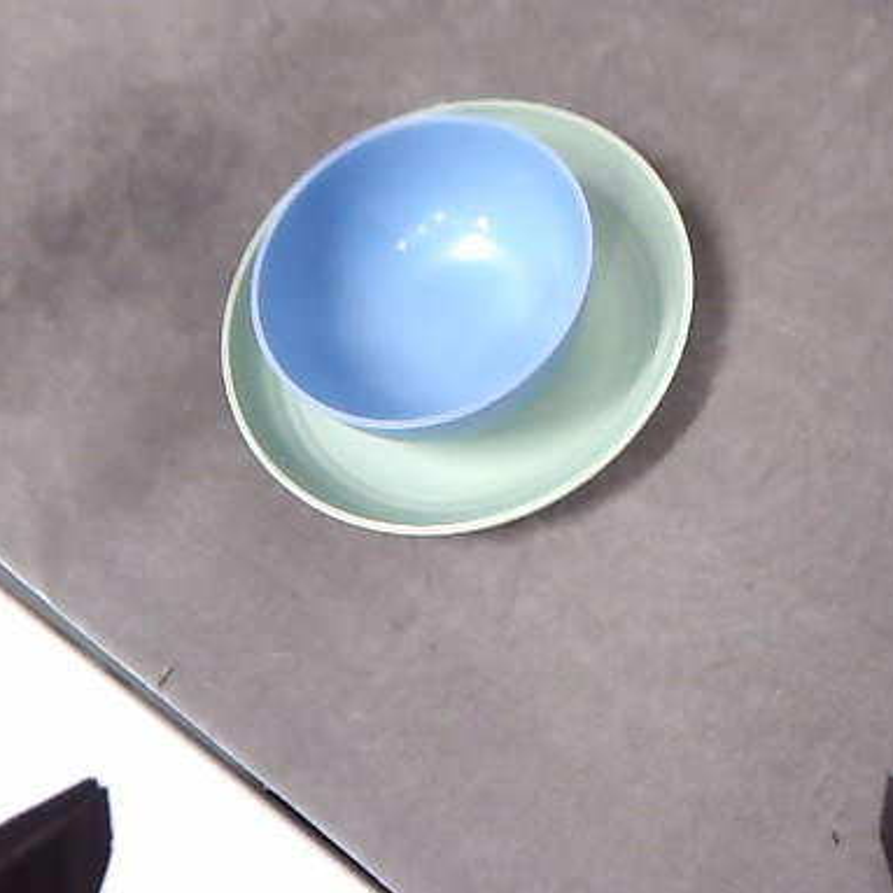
Robot, is the green plate at pixel (633, 301) under 200 mm from your finger tips? No.
Robot, is the blue bowl at pixel (423, 271) under 700 mm from your finger tips? Yes.
